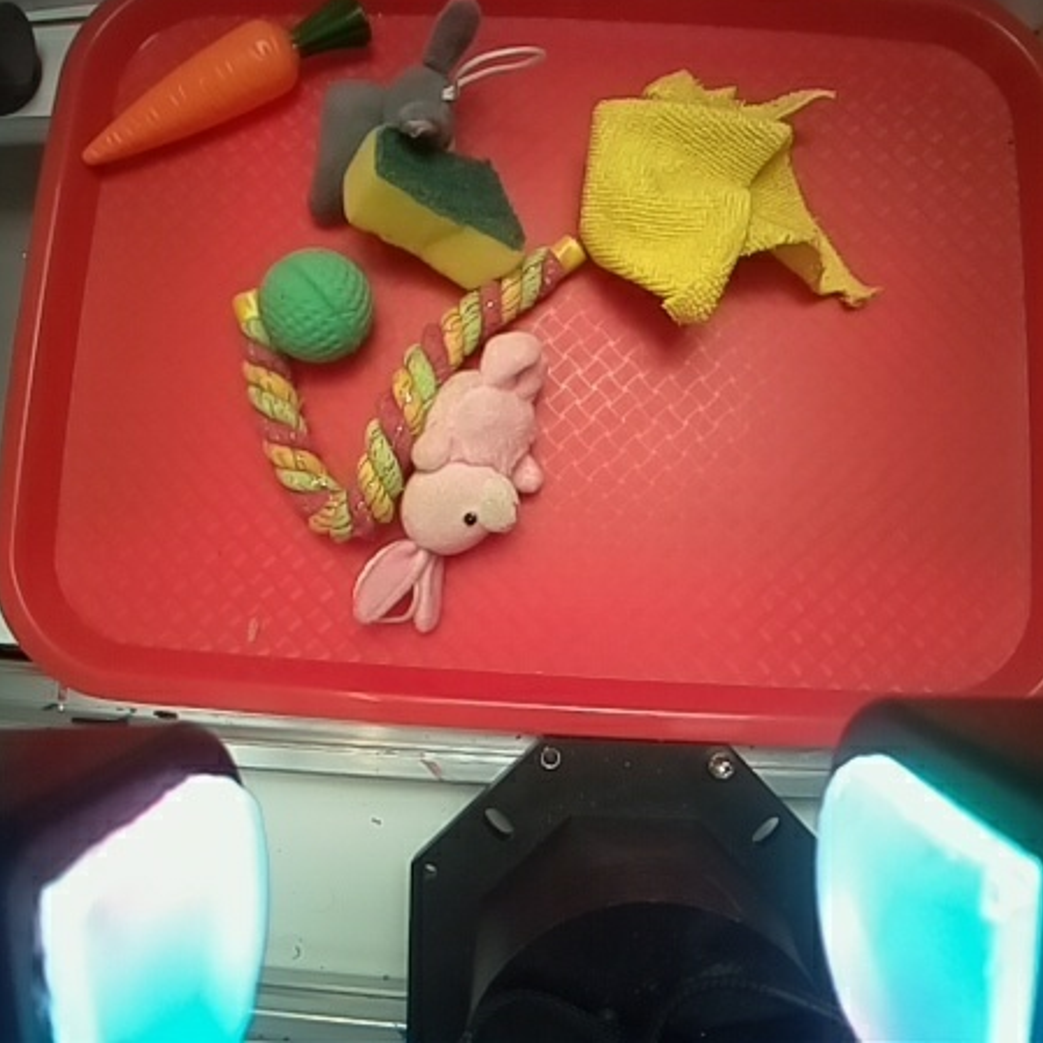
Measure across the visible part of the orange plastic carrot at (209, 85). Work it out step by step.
Real span ≈ 12.3 cm
Edges: (84, 148), (361, 10)
Span in the image = √((361 − 84)² + (148 − 10)²) = 309 px
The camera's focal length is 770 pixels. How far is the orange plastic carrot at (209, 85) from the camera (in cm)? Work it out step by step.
Distance = focal length × real span ÷ span in the image = 770 × 12.3 ÷ 309 = 30.7 cm
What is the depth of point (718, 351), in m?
0.288
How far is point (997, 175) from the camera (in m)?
0.295
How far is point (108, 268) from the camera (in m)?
0.301
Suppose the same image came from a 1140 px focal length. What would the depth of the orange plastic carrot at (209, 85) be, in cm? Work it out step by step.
Distance = focal length × real span ÷ span in the image = 1140 × 12.3 ÷ 309 = 45.4 cm
